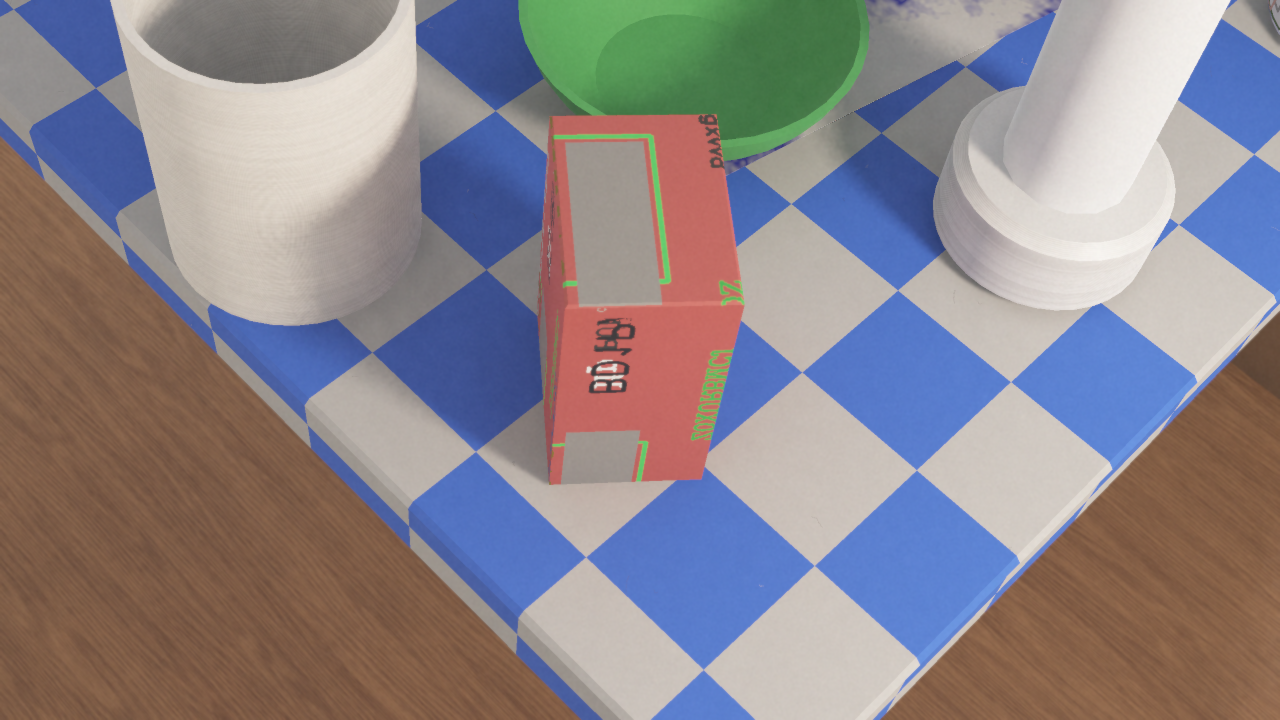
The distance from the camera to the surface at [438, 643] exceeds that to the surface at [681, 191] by 79.4 cm.
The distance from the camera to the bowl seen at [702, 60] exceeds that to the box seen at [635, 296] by 16.6 cm.
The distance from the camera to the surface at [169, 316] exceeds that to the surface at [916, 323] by 82.8 cm.
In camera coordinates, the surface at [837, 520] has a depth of 49.7 cm.
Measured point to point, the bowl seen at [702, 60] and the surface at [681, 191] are 15.9 cm apart.
